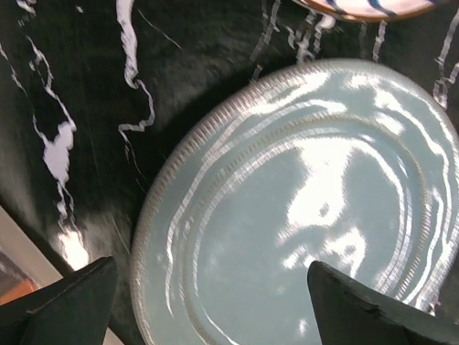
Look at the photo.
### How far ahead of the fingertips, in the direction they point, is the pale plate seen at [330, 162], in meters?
Roughly 0.08 meters

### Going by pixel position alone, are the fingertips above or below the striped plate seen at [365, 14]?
Below

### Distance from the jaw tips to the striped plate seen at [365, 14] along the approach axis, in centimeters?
Roughly 11 centimeters

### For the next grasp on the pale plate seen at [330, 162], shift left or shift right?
Right

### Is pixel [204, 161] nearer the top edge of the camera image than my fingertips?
Yes

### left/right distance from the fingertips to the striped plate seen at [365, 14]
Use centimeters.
Right by 7 centimeters

